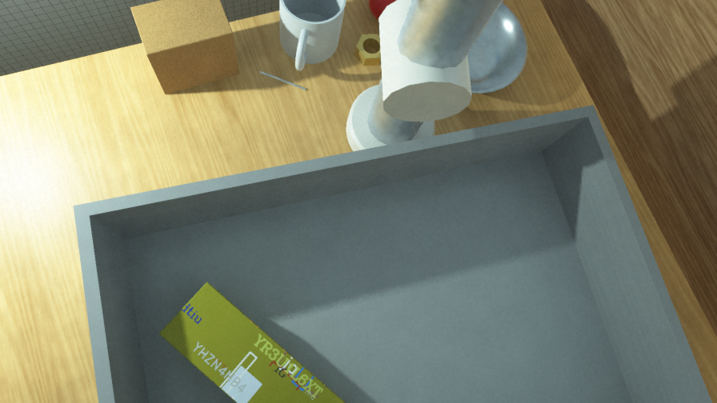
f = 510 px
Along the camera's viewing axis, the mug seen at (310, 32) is 0.646 m out.
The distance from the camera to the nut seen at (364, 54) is 0.712 m.
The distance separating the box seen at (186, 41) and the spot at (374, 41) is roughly 0.264 m.
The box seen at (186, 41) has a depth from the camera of 0.593 m.
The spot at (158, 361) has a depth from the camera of 0.583 m.
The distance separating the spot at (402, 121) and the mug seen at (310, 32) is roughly 0.175 m.
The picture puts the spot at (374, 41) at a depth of 0.726 m.
